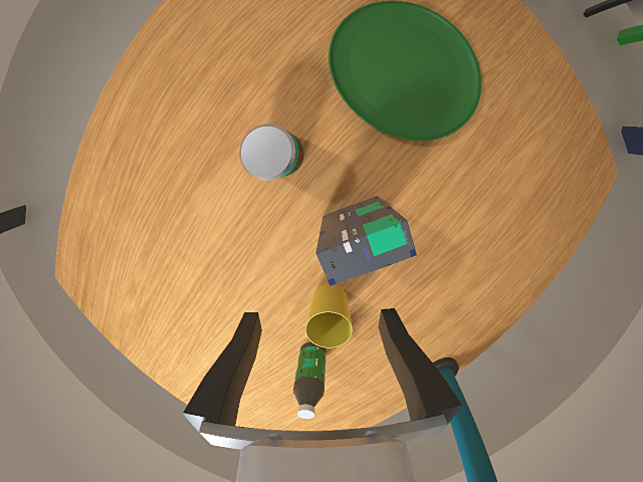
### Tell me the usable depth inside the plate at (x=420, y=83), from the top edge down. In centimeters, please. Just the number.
1.6

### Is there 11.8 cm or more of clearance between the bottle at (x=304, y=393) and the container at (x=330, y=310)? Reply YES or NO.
NO

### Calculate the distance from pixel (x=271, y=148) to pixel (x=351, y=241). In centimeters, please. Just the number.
15.4

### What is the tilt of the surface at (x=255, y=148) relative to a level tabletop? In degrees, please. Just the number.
0

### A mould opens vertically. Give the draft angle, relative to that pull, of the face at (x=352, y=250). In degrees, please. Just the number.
90

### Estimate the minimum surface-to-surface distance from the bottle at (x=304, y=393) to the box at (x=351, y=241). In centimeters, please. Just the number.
24.1

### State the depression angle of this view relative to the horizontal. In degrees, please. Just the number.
72

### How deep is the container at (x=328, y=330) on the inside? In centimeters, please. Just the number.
9.8

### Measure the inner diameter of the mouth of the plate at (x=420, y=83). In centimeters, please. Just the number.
26.7

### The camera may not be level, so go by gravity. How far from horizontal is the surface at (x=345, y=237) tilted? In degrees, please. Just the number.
89

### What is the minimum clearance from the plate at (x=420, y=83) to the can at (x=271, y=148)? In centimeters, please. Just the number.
9.5

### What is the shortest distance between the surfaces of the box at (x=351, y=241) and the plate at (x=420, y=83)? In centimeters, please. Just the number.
10.2

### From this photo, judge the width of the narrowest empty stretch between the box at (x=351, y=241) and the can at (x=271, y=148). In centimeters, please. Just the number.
8.8

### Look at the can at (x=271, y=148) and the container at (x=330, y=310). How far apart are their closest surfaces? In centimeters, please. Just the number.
20.6

